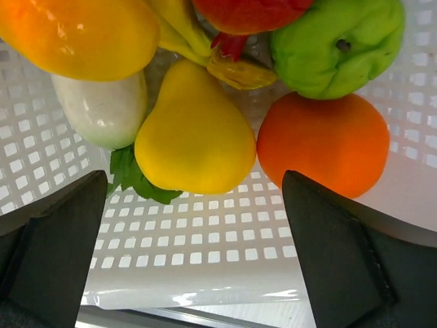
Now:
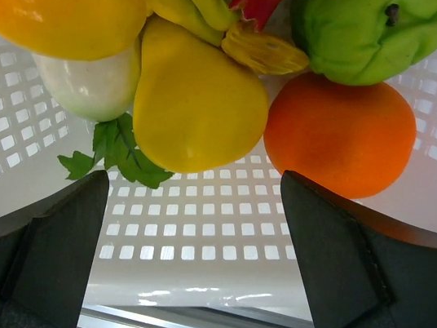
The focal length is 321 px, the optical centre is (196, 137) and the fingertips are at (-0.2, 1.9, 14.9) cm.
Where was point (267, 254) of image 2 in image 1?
[266, 254]
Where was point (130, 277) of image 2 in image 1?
[146, 282]
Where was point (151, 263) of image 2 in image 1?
[163, 269]
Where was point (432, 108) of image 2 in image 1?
[402, 114]
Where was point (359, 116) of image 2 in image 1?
[337, 125]
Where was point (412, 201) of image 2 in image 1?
[396, 198]
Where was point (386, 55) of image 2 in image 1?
[343, 76]
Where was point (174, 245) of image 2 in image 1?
[184, 252]
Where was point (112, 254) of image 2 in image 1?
[130, 263]
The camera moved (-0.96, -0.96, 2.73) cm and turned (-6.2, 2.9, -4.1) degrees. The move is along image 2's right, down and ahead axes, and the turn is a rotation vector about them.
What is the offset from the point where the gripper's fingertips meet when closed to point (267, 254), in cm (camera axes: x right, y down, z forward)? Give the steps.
Match in image 1: (266, 254)
Lens distortion: small
Corrected for the turn = (266, 254) rotated by (6.2, -2.9, 4.1) degrees = (240, 219)
Disparity in y = 219 - 254 = -35 px
Pixels from centre = 219 - 137 = 82 px
Depth = (focal length * move down - pixels from centre * move ahead) / disparity = (321 * (-0.96) - 82 * 2.73) / (-35) = (-308.16 - 223.86) / (-35) = -532.02 / (-35) = 15.2 cm
Right of the camera = (x - centre x) * depth / focal length = (267 - 196) * 15.2 / 321 = 3.4 cm
Down from the camera = (y - centre y) * depth / focal length = (254 - 137) * 15.2 / 321 = 5.5 cm
From the fingertips = (right, down, depth) - fingertips = (3.4, 5.5, 15.2) - (-0.2, 1.9, 14.9) = (3.6, 3.6, 0.3) cm
Between the fingers? no
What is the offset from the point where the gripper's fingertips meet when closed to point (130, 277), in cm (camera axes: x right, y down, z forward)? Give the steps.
Match in image 1: (146, 282)
Lens distortion: small
Corrected for the turn = (146, 282) rotated by (6.2, -2.9, 4.1) degrees = (123, 239)
Disparity in y = 239 - 277 = -38 px
Pixels from centre = 239 - 137 = 102 px
Depth = (focal length * move down - pixels from centre * move ahead) / disparity = (321 * (-0.96) - 102 * 2.73) / (-38) = (-308.16 - 278.46) / (-38) = -586.62 / (-38) = 15.4 cm
Right of the camera = (x - centre x) * depth / focal length = (130 - 196) * 15.4 / 321 = -3.2 cm
Down from the camera = (y - centre y) * depth / focal length = (277 - 137) * 15.4 / 321 = 6.7 cm
From the fingertips = (right, down, depth) - fingertips = (-3.2, 6.7, 15.4) - (-0.2, 1.9, 14.9) = (-3.0, 4.8, 0.5) cm
Between the fingers? no
